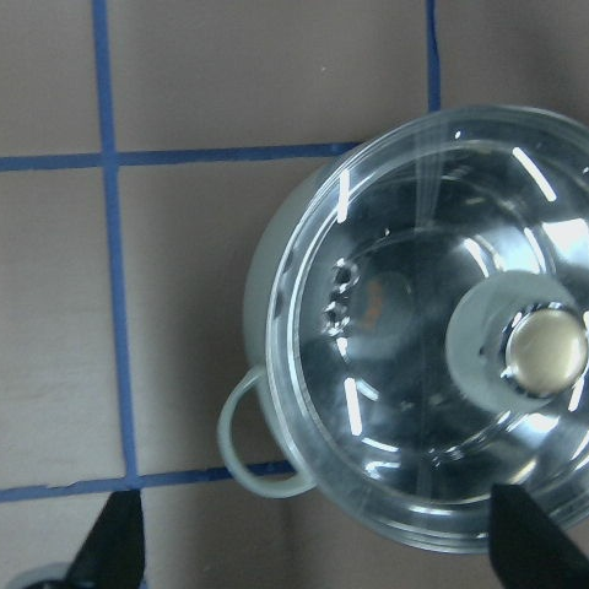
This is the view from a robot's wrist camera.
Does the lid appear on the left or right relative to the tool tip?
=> right
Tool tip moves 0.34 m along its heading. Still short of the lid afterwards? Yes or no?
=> No.
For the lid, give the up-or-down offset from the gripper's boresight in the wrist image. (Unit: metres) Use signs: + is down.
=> -0.013
